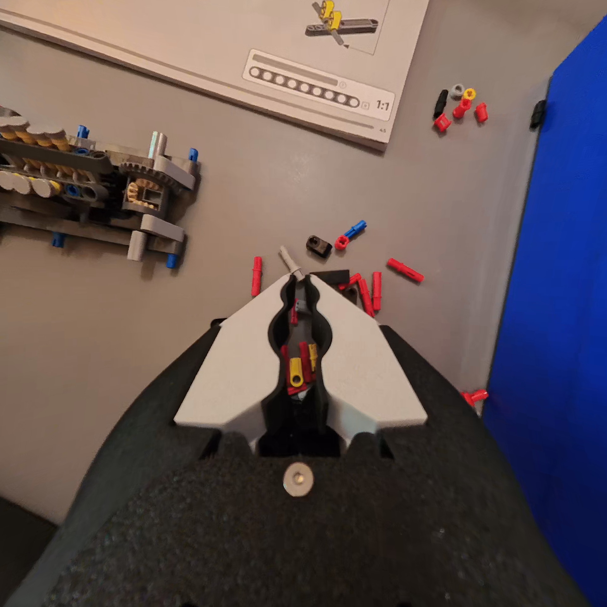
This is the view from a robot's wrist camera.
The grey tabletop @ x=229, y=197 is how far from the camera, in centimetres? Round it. about 16 centimetres
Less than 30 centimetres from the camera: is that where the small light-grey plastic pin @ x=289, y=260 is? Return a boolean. true
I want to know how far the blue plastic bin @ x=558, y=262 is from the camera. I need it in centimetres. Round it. about 13 centimetres
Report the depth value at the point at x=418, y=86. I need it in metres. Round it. about 0.17 metres
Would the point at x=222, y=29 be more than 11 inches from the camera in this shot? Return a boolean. false
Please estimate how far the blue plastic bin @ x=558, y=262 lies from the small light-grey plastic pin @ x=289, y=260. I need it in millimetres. about 140 millimetres
